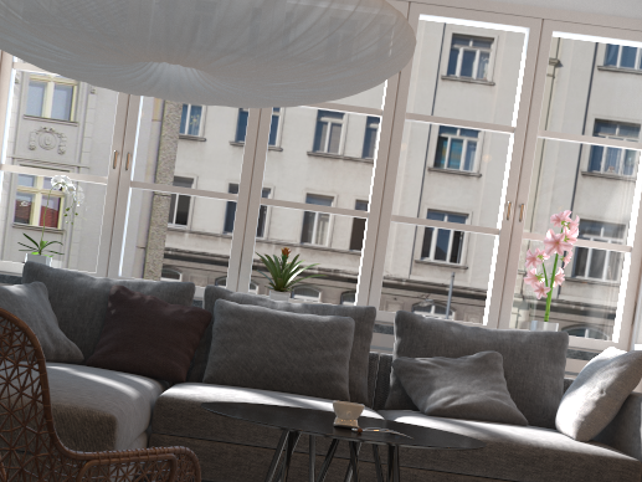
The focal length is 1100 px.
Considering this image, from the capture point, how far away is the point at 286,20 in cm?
297

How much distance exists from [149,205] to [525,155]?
56954 millimetres

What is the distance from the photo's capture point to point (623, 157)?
54.9 metres

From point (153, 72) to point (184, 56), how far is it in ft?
1.39

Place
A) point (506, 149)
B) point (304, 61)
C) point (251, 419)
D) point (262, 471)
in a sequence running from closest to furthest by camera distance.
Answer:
point (251, 419), point (304, 61), point (262, 471), point (506, 149)

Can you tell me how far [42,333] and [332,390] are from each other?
1301 mm

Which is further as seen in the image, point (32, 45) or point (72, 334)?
point (72, 334)

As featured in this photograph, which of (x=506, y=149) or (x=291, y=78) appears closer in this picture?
(x=291, y=78)

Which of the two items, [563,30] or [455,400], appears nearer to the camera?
[455,400]

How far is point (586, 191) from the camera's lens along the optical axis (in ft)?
181

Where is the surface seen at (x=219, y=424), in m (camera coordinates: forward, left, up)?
(4.20, 0.39, -0.71)

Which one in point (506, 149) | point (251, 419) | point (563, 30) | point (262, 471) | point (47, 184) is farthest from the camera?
point (47, 184)

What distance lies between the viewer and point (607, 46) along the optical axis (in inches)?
2197

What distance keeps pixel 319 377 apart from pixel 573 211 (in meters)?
51.8

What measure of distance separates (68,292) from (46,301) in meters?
0.14

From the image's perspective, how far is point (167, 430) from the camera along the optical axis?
13.8 ft

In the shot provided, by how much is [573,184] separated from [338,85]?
5340 centimetres

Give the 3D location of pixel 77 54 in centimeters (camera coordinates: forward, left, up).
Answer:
(329, 72, 55)

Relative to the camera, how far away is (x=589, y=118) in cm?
5561

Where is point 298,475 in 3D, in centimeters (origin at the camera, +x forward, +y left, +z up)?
(420, 8, -91)

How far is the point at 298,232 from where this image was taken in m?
61.1

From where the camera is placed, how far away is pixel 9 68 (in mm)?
5792

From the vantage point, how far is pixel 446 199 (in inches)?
2337
